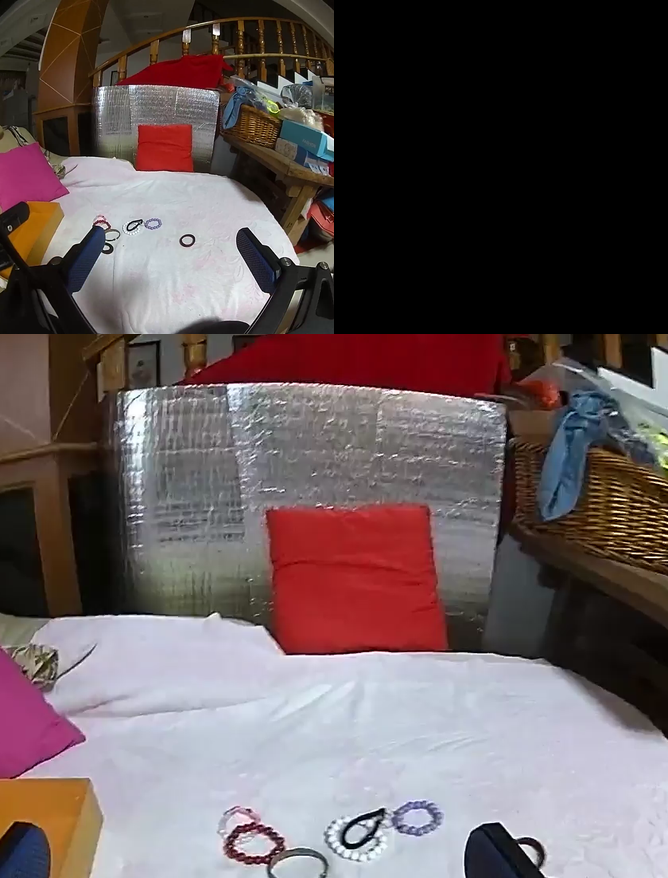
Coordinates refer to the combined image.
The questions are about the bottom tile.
Query: quick q: the silver foil panel at (302,457) farther from cam than the point at (576,549)?
Result: yes
Query: What's the distance from my viewpoint to the white blanket at (333,712)?
Result: approx. 744mm
Query: Pick the farther one: the point at (217,575) or the point at (201,746).
Result: the point at (217,575)
Query: Tell me which of the red cushion at (354,576) and the point at (459,747) sits nearer to the lens.
Result: the point at (459,747)
